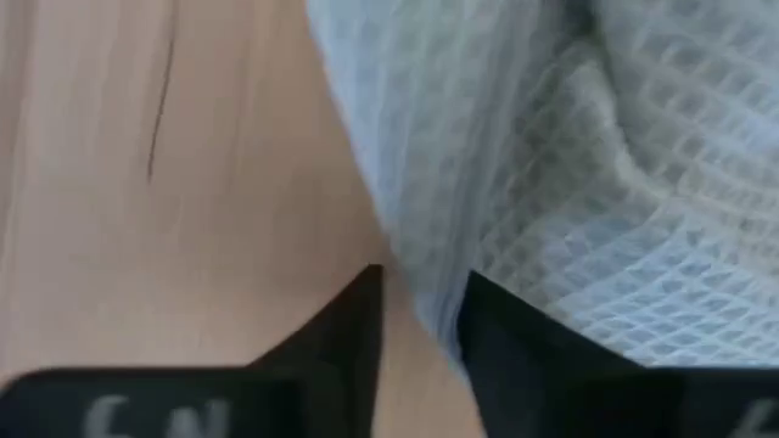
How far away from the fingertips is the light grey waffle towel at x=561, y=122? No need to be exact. 5 cm
